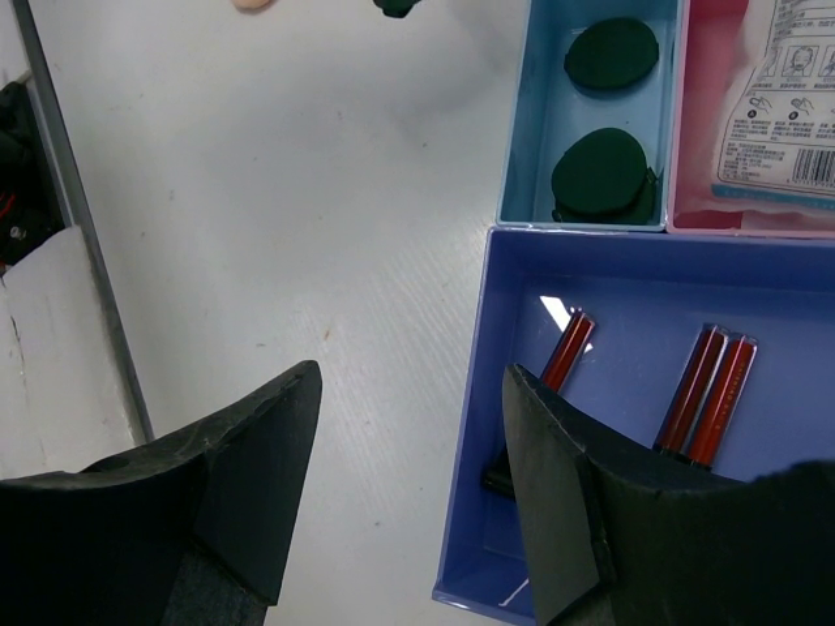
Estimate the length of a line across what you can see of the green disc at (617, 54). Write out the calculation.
Actual span ~ 5.2 cm
Opposite edges: (568, 54), (658, 54)
Apparent span = 658 - 568 = 90 px
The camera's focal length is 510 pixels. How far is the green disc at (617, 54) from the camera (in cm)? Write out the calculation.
Depth = focal length * actual span / apparent span = 510 * 5.2 / 90 = 29.5 cm
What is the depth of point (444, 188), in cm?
33.6
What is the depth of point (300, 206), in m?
0.372
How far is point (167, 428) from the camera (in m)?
0.371
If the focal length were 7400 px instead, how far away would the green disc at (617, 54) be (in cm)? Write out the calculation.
Depth = focal length * actual span / apparent span = 7400 * 5.2 / 90 = 427.6 cm
